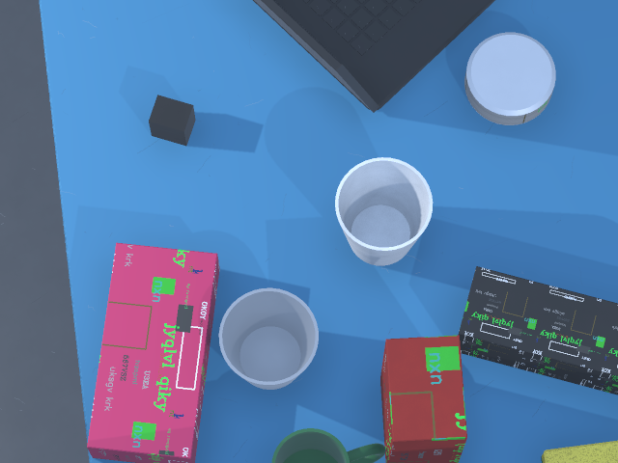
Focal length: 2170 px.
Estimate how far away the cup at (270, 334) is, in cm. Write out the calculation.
Physical size ≈ 8.8 cm
Opposite edges: (234, 371), (303, 302)
Apparent size = √((303 - 234)² + (371 - 302)²) = 98 px
Depth = focal length · physical size / apparent size = 2170 · 8.8 / 98 = 194.9 cm
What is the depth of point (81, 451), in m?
2.819
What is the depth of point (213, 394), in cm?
200.3
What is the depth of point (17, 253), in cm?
289.6
